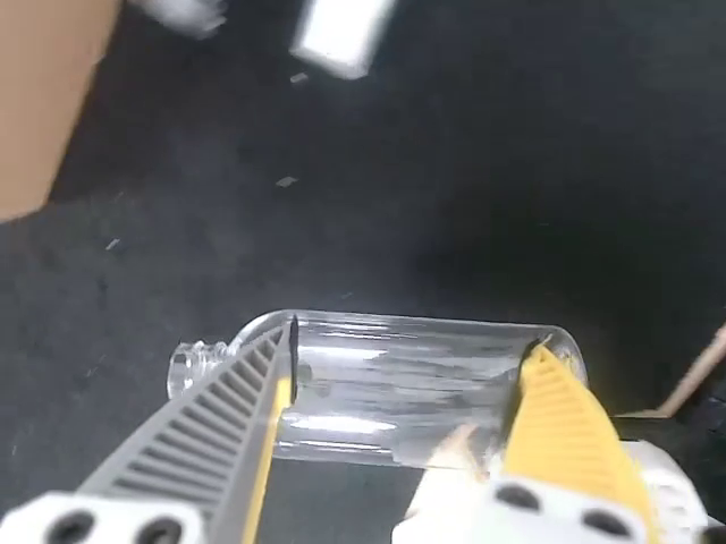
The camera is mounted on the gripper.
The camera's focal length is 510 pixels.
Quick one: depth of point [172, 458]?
Roughly 86 mm from the viewpoint.
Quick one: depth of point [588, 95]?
Roughly 145 mm from the viewpoint.
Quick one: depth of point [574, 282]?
Roughly 158 mm from the viewpoint.
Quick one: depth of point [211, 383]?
Roughly 105 mm from the viewpoint.
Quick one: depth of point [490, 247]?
Roughly 159 mm from the viewpoint.
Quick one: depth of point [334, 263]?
Roughly 166 mm from the viewpoint.
